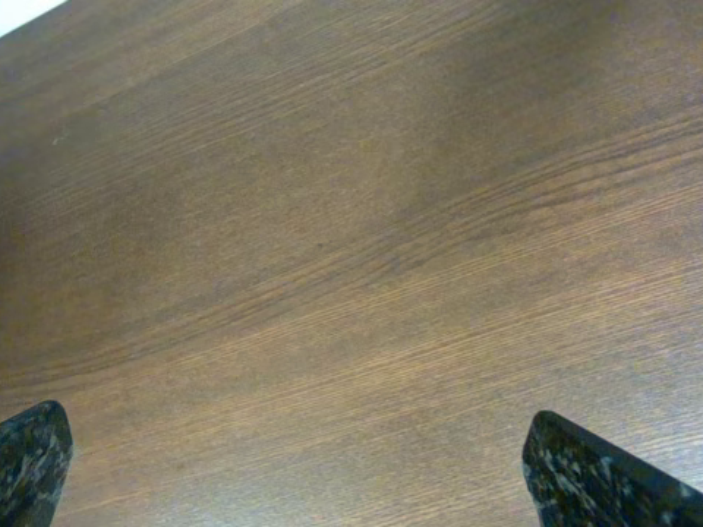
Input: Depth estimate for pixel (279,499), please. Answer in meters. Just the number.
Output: 0.356
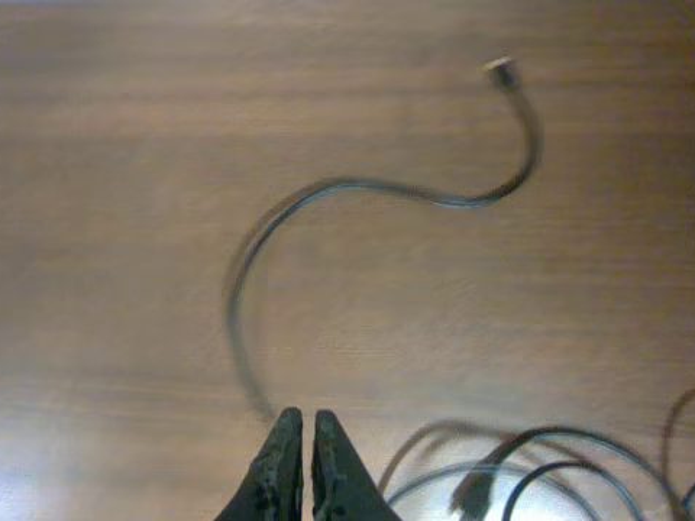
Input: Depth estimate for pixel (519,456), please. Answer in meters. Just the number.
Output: 0.419
